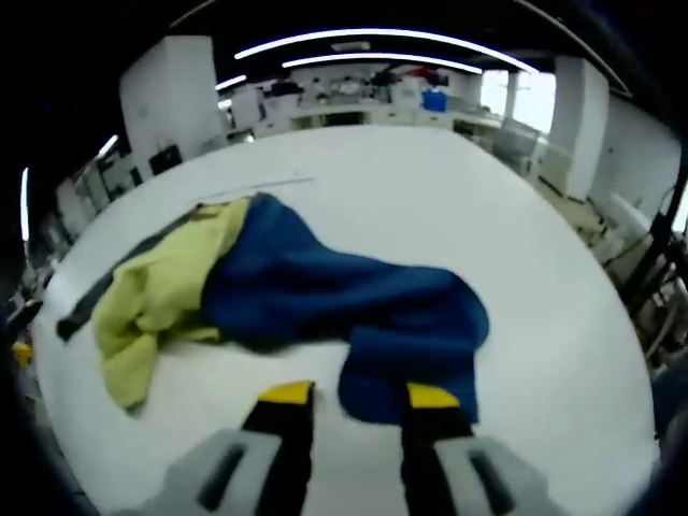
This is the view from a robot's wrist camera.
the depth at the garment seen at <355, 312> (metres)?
0.148 metres.
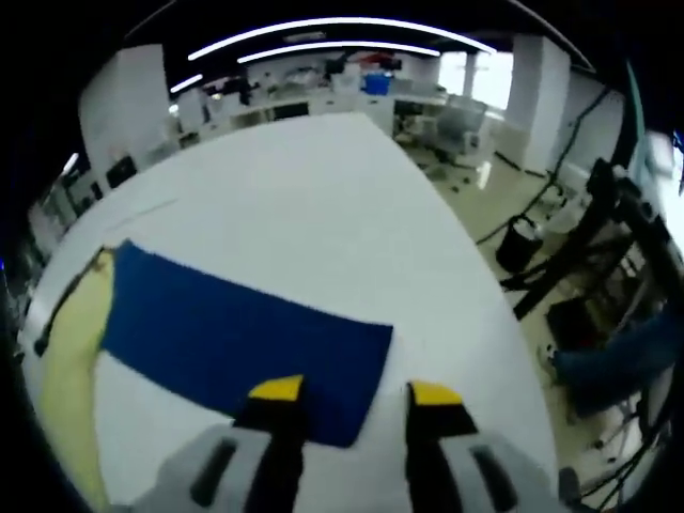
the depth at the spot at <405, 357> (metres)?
0.139 metres.
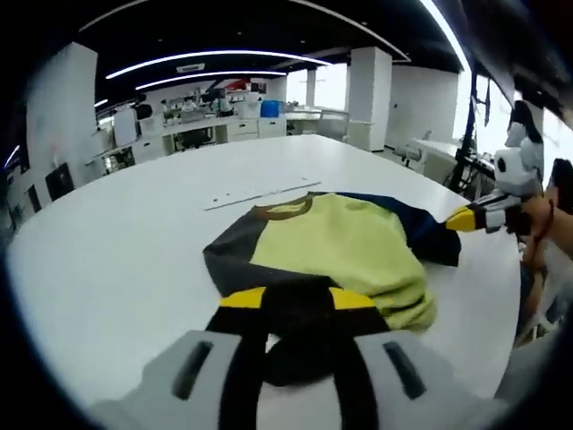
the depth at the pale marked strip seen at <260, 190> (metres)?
0.438 metres.
